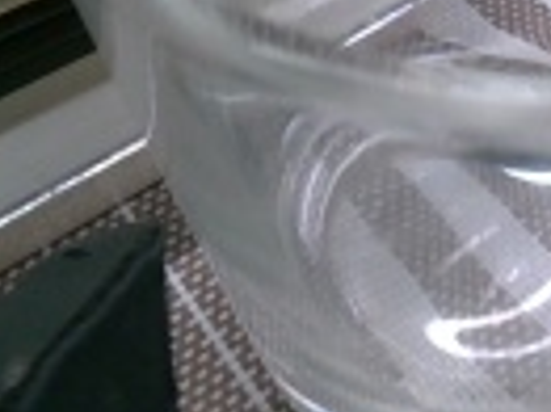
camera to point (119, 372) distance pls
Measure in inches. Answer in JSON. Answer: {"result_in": 3.3}
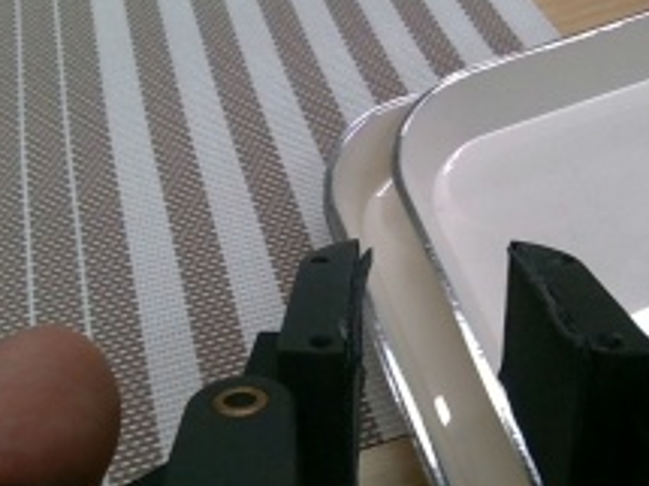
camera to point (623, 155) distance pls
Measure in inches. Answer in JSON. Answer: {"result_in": 6.8}
